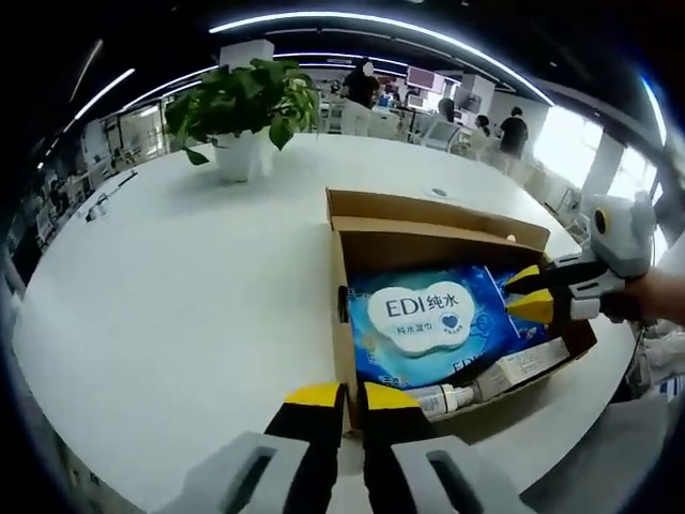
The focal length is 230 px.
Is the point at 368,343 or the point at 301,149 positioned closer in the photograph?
the point at 368,343

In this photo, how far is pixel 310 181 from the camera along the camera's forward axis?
463 millimetres

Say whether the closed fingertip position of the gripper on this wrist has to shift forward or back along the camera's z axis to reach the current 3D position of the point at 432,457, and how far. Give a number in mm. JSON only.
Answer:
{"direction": "back", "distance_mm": 75}

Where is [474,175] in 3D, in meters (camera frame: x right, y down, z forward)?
(0.480, -0.416, 0.735)

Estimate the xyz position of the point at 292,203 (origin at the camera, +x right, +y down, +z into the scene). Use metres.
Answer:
(-0.113, -0.139, 0.388)

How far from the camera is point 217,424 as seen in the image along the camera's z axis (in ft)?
0.464

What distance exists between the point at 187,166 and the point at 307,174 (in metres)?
0.468

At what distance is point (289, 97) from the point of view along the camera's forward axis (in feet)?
1.138

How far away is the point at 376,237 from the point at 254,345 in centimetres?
15.8

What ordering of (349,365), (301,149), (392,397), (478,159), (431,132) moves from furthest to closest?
(478,159)
(431,132)
(301,149)
(349,365)
(392,397)

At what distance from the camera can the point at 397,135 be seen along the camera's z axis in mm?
2548

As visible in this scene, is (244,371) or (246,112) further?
(246,112)

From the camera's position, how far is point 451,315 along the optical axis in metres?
0.201

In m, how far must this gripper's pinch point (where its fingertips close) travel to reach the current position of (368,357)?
0.057

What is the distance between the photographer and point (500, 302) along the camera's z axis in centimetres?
20.4

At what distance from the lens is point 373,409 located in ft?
0.259

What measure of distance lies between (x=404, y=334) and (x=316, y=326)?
91mm

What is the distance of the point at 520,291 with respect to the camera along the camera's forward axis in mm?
196

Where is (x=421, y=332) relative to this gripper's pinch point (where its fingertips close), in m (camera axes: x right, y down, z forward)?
(0.063, -0.003, 0.068)

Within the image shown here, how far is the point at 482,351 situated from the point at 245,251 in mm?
312

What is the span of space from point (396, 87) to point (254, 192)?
6.179m

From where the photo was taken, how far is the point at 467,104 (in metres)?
2.365

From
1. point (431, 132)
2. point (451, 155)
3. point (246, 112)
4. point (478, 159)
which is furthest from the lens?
point (478, 159)

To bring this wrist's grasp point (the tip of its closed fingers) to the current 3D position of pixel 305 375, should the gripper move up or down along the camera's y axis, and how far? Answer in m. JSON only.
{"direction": "down", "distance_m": 0.037}

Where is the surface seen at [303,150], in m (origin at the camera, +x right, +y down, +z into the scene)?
(-0.165, -0.422, 0.638)

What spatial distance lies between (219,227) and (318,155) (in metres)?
0.418

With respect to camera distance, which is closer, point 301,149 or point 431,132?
point 301,149
